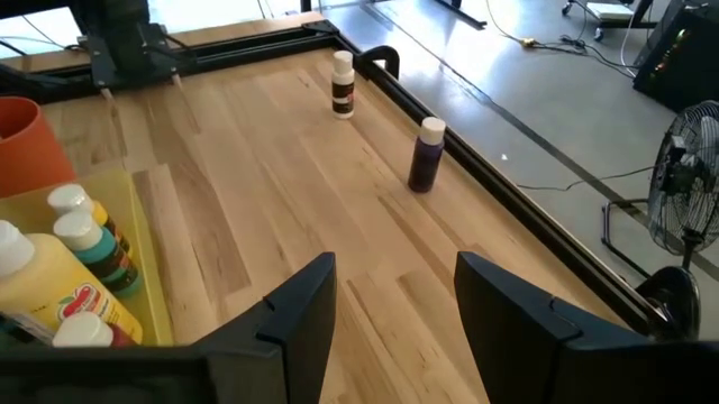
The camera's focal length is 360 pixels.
**Moving from the dark bottle at (x=430, y=140) to the red cup, does the horizontal pixel coordinate increase?
a) no b) yes**
a) no

**If this photo is mirrored horizontally, which side of the dark bottle at (x=430, y=140) will the red cup be on, left or right?
a) left b) right**
b) right

